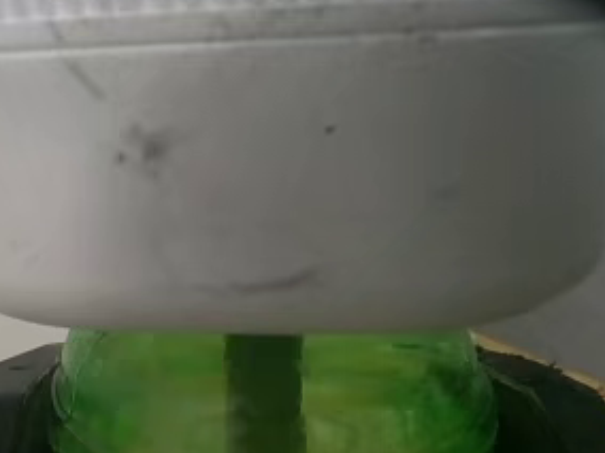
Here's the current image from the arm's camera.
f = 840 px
What's the z-distance of point (135, 349) from the camera? Answer: Roughly 6.8 cm
Distance of point (505, 390) from the lens? Answer: Roughly 7.8 cm
What's the camera depth reading for point (5, 366)? Answer: Roughly 8.1 cm
distance from camera to point (50, 262)? Answer: Roughly 5.3 cm
